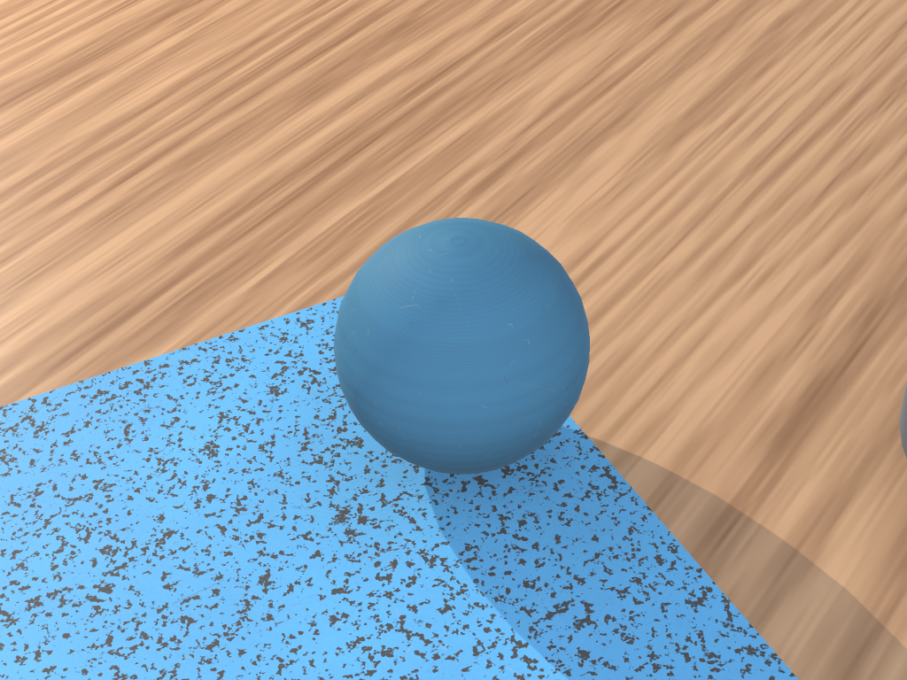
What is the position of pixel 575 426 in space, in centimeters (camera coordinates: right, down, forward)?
(2.9, 2.0, 34.1)

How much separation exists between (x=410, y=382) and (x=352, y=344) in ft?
0.06

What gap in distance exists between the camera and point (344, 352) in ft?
1.01

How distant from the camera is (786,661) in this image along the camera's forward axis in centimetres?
28.5

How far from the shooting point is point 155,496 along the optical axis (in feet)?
1.08

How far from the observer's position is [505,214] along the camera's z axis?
16.28 inches

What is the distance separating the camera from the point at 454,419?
29.7 cm

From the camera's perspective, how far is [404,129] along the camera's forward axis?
1.488ft

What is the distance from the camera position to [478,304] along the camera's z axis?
294 mm

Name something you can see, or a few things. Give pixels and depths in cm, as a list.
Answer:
- ball (461, 345): 29.3 cm

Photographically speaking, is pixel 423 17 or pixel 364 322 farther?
pixel 423 17

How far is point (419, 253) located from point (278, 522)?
69 millimetres

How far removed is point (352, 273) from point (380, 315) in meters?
0.10

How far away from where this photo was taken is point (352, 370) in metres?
0.31

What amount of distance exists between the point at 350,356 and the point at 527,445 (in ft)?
0.14

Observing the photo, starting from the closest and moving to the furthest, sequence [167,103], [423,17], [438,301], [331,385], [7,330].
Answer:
1. [438,301]
2. [331,385]
3. [7,330]
4. [167,103]
5. [423,17]

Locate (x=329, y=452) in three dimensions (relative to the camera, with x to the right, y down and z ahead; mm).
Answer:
(-29, 26, 337)

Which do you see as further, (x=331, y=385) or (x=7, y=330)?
(x=7, y=330)
